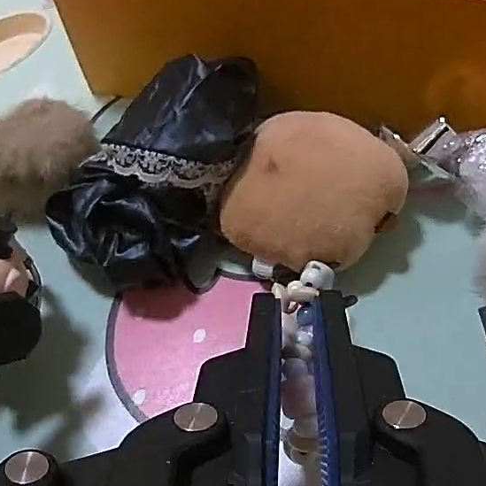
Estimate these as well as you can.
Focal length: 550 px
1. From the camera's view, does putting your hand on the right side of the tan plush near 316,190 and pushing move the tan plush near 316,190 toward the beige fur ball near 20,154? Answer in JSON.
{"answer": "yes"}
2. If the image were wrongly displayed as its mirror image, which way would one look from the beige fur ball near 20,154 to find the tan plush near 316,190, left or right? Answer in JSON.
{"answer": "left"}
